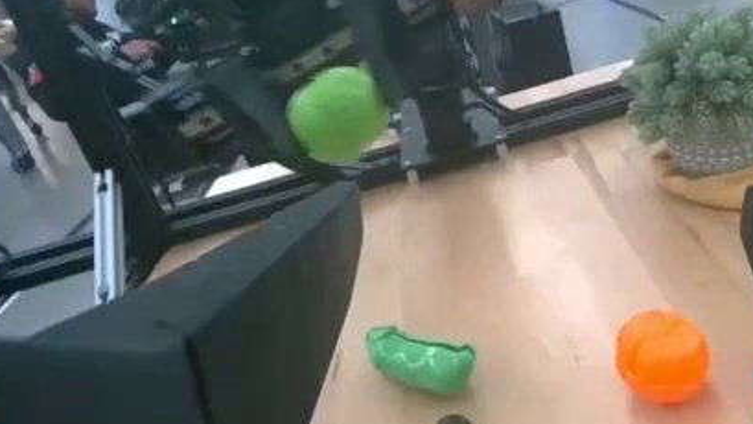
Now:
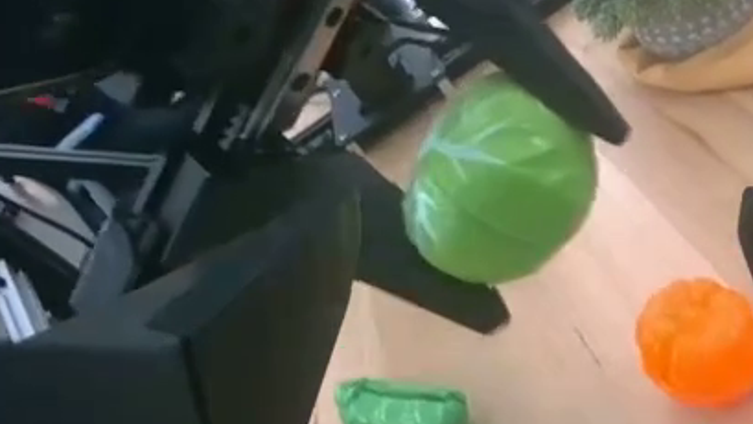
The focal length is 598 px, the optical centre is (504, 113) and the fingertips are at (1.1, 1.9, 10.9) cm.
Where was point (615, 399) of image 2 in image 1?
[587, 383]
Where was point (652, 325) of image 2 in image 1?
[630, 330]
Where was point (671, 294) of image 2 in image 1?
[648, 315]
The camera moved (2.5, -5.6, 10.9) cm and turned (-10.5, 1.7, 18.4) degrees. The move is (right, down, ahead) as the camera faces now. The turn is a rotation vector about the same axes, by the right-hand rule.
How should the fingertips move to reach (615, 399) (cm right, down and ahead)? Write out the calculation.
Match in image 1: (587, 383)
Lens distortion: small
With the camera's turn undone = (587, 383) rotated by (10.5, -1.7, -18.4) degrees = (624, 227)
Shift in y = 227 - 399 = -172 px
Pixels from centre = 227 - 113 = 114 px
Depth = (focal length * move down - pixels from centre * move ahead) / shift = (598 * (-5.6) - 114 * 10.9) / (-172) = (-3348.8 - 1242.6) / (-172) = -4591.4 / (-172) = 26.7 cm
Right of the camera = (x - centre x) * depth / focal length = (615 - 504) * 26.7 / 598 = 5.0 cm
Down from the camera = (y - centre y) * depth / focal length = (399 - 113) * 26.7 / 598 = 12.8 cm
From the fingertips = (right, down, depth) - fingertips = (5.0, 12.8, 26.7) - (1.1, 1.9, 10.9) = (3.9, 10.9, 15.8) cm
Between the fingers? no
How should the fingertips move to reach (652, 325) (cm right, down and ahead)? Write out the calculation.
Match in image 1: (630, 330)
Lens distortion: small
With the camera's turn undone = (630, 330) rotated by (10.5, -1.7, -18.4) degrees = (649, 168)
Shift in y = 168 - 325 = -157 px
Pixels from centre = 168 - 113 = 55 px
Depth = (focal length * move down - pixels from centre * move ahead) / shift = (598 * (-5.6) - 55 * 10.9) / (-157) = (-3348.8 - 599.5) / (-157) = -3948.3 / (-157) = 25.1 cm
Right of the camera = (x - centre x) * depth / focal length = (652 - 504) * 25.1 / 598 = 6.2 cm
Down from the camera = (y - centre y) * depth / focal length = (325 - 113) * 25.1 / 598 = 8.9 cm
From the fingertips = (right, down, depth) - fingertips = (6.2, 8.9, 25.1) - (1.1, 1.9, 10.9) = (5.1, 7.0, 14.2) cm
Between the fingers? no
